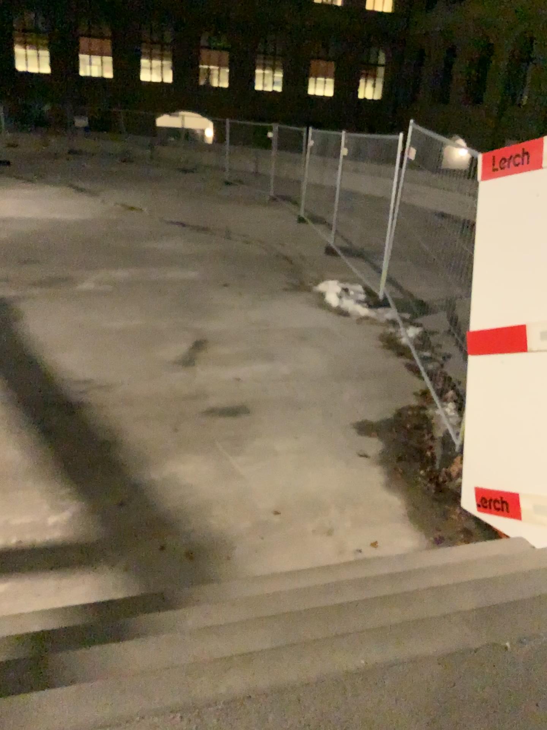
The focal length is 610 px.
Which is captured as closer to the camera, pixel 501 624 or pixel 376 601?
pixel 501 624

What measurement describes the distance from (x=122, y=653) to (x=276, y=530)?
4.91 ft

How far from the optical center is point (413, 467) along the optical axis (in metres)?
4.19

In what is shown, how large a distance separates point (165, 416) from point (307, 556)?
1.78 meters

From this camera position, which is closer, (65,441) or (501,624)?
(501,624)

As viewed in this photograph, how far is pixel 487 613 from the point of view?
2107mm

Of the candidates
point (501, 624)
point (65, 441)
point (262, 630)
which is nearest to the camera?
point (501, 624)

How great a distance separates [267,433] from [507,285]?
6.59 ft

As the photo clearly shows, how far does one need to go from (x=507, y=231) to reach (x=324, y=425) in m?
2.06

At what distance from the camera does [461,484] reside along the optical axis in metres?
3.67

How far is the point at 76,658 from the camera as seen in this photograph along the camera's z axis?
2.09m

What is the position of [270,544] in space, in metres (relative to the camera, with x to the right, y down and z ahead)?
(-0.01, 1.03, 3.37)

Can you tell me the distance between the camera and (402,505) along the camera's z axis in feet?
12.5

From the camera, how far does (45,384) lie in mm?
4938

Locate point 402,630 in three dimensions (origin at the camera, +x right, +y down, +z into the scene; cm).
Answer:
(43, 91, 204)

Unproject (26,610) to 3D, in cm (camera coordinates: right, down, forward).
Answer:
(-106, 109, 264)

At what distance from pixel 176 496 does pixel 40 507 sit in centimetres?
78

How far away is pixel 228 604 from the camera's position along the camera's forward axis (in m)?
2.49

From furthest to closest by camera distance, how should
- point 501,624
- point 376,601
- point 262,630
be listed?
point 376,601
point 262,630
point 501,624

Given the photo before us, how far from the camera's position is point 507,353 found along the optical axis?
3395 millimetres

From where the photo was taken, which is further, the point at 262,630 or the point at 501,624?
the point at 262,630

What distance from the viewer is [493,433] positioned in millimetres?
3484

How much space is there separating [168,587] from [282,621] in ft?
2.78
